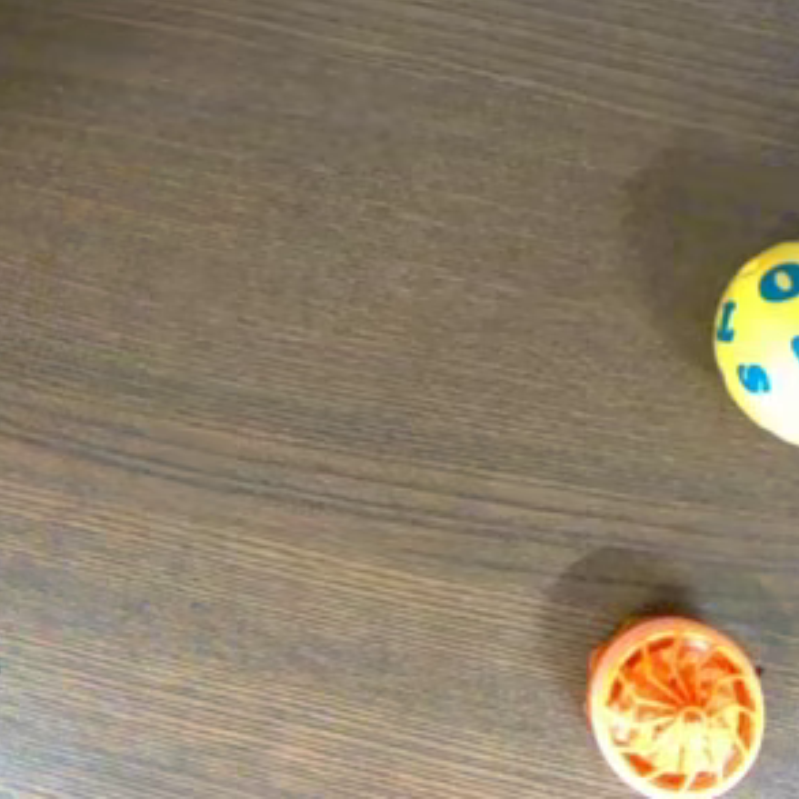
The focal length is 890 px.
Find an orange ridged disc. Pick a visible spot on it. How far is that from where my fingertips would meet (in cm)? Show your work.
Where the fingertips would meet: pixel (405, 623), depth ≈ 9.5 cm
Orange ridged disc: pixel (674, 691), depth ≈ 26.5 cm
Ahead = object depth − fingertip depth = 26.5 − 9.5 = 17.0 cm
Right of the fingertips ≈ 7.9 cm
Down from the fingertips ≈ 8.1 cm
Distance = √(ahead² + right² + down²) = √(17.0² + 7.9² + 8.1²) = 20.4 cm
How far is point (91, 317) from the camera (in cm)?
31.9
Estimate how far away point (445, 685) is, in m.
0.292
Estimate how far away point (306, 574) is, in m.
0.300
